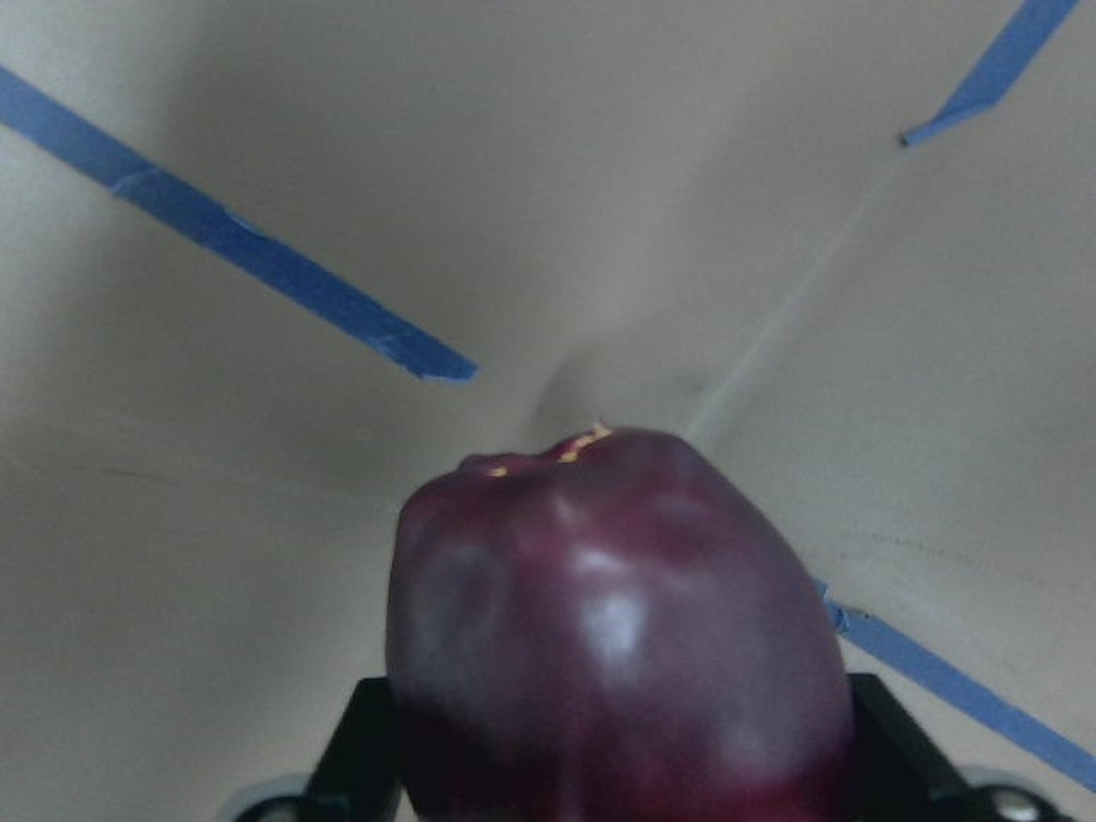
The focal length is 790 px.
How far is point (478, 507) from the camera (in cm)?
17.0
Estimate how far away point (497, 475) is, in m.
0.183
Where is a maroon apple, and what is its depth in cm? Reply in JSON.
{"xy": [613, 643], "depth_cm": 14.2}
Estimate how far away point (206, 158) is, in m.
0.166
